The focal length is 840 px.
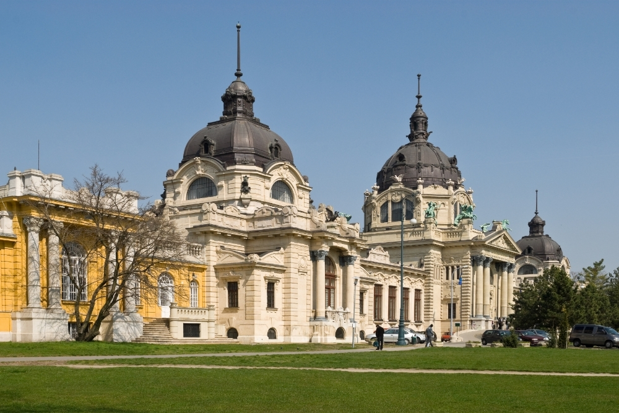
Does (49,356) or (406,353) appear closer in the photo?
(49,356)

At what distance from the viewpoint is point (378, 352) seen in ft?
132

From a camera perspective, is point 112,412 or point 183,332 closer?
point 112,412

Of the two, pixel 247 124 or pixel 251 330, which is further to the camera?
pixel 247 124

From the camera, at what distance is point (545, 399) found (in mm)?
18453

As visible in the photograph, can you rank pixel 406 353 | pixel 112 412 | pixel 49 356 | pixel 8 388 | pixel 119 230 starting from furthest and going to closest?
pixel 119 230 > pixel 406 353 > pixel 49 356 > pixel 8 388 > pixel 112 412

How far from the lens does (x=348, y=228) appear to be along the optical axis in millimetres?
63531

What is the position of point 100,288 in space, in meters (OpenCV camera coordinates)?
(-10.96, 4.29, 44.00)

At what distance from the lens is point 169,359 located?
3172cm

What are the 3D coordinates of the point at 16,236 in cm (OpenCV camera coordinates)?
(-1512, 153, 4325)

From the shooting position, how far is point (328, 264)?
205ft

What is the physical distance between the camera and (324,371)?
2619cm

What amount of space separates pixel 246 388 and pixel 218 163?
151 ft

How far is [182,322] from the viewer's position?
170 feet

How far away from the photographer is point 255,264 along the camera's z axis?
5588 cm

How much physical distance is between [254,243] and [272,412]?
4492 cm

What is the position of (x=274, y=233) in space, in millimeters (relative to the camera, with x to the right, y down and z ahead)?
(-2461, 1917, 59000)

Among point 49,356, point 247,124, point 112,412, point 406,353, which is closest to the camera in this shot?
point 112,412

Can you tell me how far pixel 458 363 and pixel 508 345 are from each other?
70.3ft

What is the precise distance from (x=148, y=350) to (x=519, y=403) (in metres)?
24.4

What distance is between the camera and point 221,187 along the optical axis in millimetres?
65062

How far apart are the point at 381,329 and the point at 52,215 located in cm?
1834

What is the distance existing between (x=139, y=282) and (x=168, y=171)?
21.4 metres
